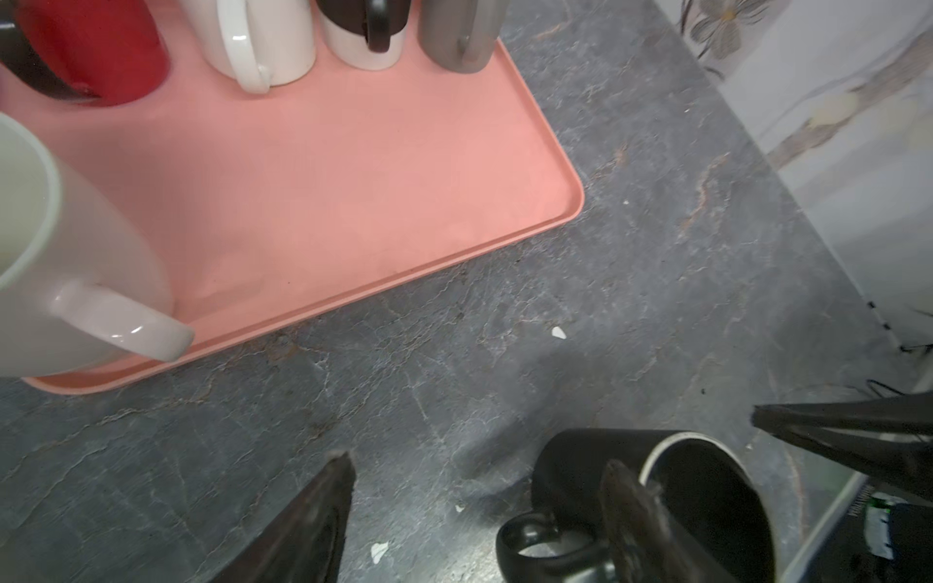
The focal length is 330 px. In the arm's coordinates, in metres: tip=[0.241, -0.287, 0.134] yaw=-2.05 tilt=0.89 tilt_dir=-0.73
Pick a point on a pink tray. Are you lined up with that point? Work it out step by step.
Pink tray: pixel (299, 197)
Where the gripper would land if it went straight down: (414, 451)
Gap right in the picture ≈ -0.093 m
Gap up in the picture ≈ 0.158 m
Picture right, in the arm's axes = (cos(yaw), sin(yaw)) = (cos(-2.05), sin(-2.05)) = (-0.461, -0.887)
Picture up, in the arm's axes = (-sin(yaw), cos(yaw)) = (0.887, -0.461)
Move = gap right * picture right + gap up * picture up = -0.093 * (-0.461, -0.887) + 0.158 * (0.887, -0.461) = (0.183, 0.010) m
Goal = tip + move = (0.241, -0.287) + (0.183, 0.010) = (0.424, -0.277) m
Distance to move = sqrt(0.183^2 + 0.010^2) = 0.183 m
Lined up (within 0.02 m)? 0.183 >= 0.02, so no
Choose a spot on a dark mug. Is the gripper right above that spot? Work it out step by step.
Dark mug: pixel (374, 29)
Where the gripper would land if it went straight down: (414, 451)
Gap right in the picture ≈ -0.053 m
Gap up in the picture ≈ 0.247 m
Picture right, in the arm's axes = (cos(yaw), sin(yaw)) = (cos(-2.05), sin(-2.05)) = (-0.461, -0.887)
Picture up, in the arm's axes = (-sin(yaw), cos(yaw)) = (0.887, -0.461)
Move = gap right * picture right + gap up * picture up = -0.053 * (-0.461, -0.887) + 0.247 * (0.887, -0.461) = (0.244, -0.067) m
Goal = tip + move = (0.241, -0.287) + (0.244, -0.067) = (0.485, -0.354) m
Distance to move = sqrt(0.244^2 + (-0.067)^2) = 0.253 m
Lined up (within 0.02 m)? 0.253 >= 0.02, so no
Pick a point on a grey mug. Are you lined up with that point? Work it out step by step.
Grey mug: pixel (458, 27)
Where the gripper would land if it went straight down: (414, 451)
Gap right in the picture ≈ 0.011 m
Gap up in the picture ≈ 0.312 m
Picture right, in the arm's axes = (cos(yaw), sin(yaw)) = (cos(-2.05), sin(-2.05)) = (-0.461, -0.887)
Picture up, in the arm's axes = (-sin(yaw), cos(yaw)) = (0.887, -0.461)
Move = gap right * picture right + gap up * picture up = 0.011 * (-0.461, -0.887) + 0.312 * (0.887, -0.461) = (0.272, -0.154) m
Goal = tip + move = (0.241, -0.287) + (0.272, -0.154) = (0.513, -0.441) m
Distance to move = sqrt(0.272^2 + (-0.154)^2) = 0.313 m
Lined up (within 0.02 m)? 0.313 >= 0.02, so no
